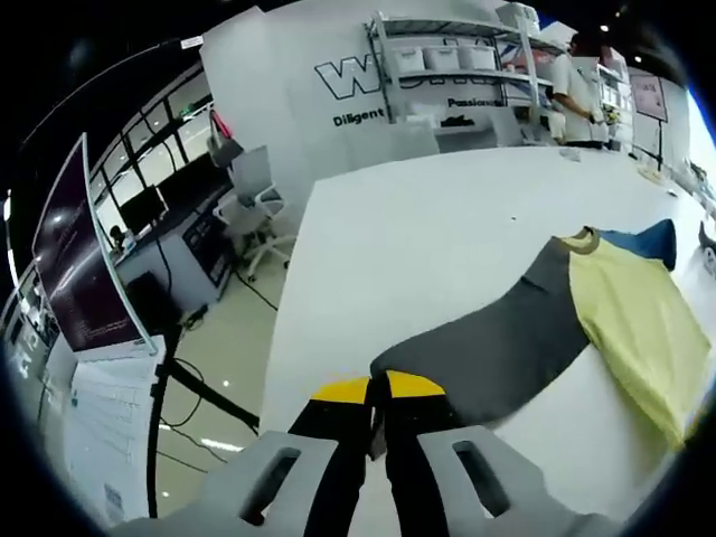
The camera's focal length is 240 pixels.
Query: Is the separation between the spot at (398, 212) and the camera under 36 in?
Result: Yes
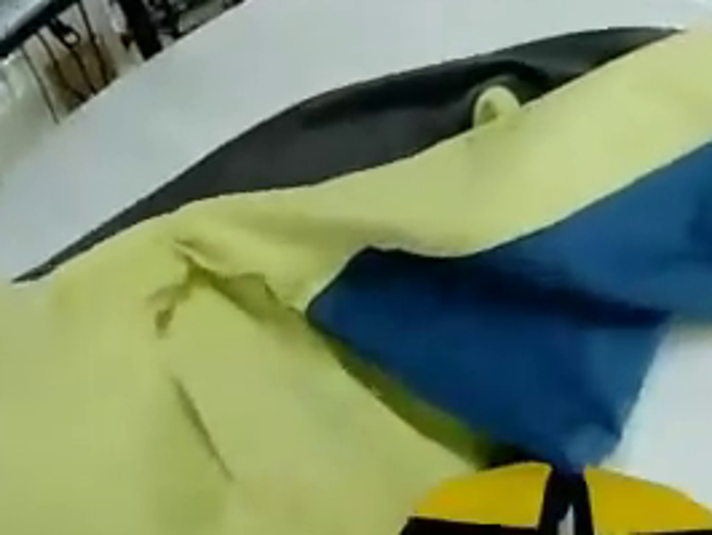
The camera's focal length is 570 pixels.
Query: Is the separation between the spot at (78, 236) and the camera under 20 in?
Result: Yes
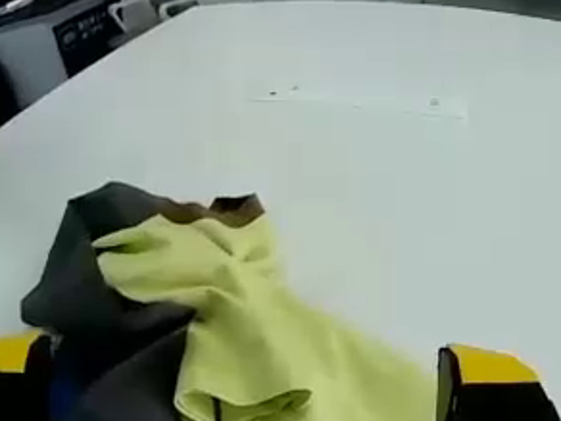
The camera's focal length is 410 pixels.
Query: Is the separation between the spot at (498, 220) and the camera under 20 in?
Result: Yes
